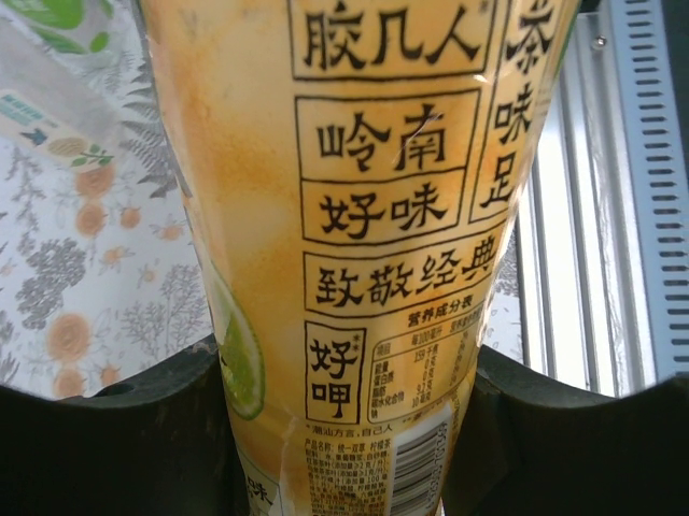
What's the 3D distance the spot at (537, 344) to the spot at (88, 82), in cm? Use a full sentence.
The distance of the spot at (537, 344) from the spot at (88, 82) is about 47.1 cm.

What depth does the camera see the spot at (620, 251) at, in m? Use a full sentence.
From the viewpoint of this photo, the spot at (620, 251) is 0.324 m away.

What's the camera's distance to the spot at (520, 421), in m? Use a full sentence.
From where the picture was taken, the spot at (520, 421) is about 0.067 m away.

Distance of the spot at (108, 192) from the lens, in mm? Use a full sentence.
Relative to the camera, the spot at (108, 192) sits at a depth of 385 mm.

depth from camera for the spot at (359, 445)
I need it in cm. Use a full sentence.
The spot at (359, 445) sits 7.7 cm from the camera.

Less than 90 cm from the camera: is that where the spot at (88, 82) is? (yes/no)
Yes.

